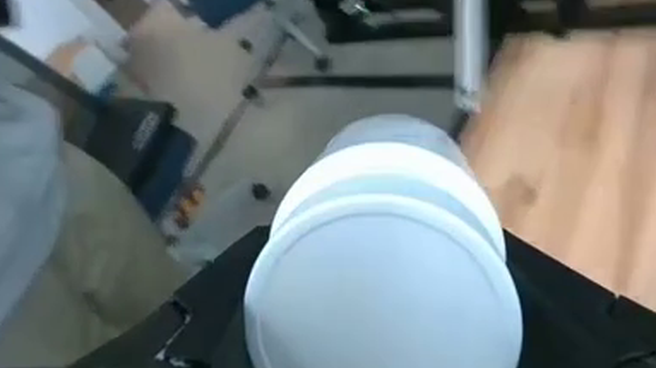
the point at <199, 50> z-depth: 3.01 m
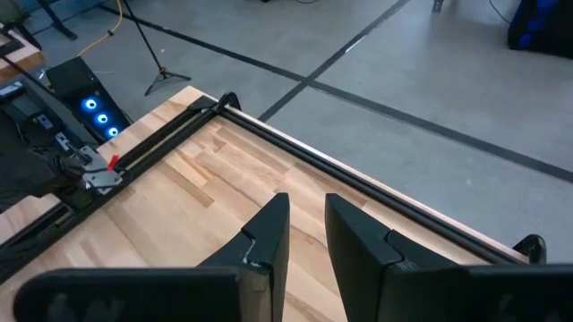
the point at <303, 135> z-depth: 1.93 m
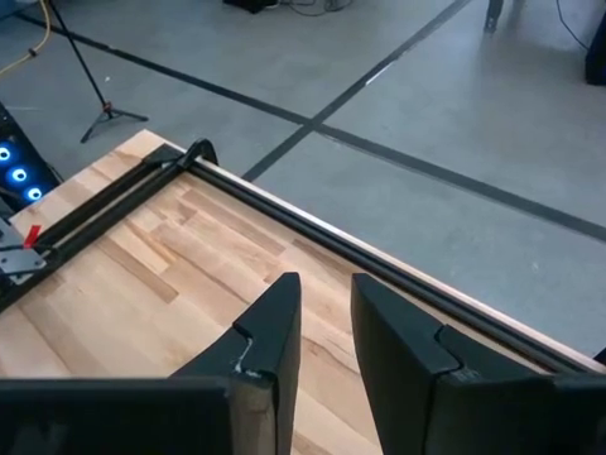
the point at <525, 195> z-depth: 1.82 m
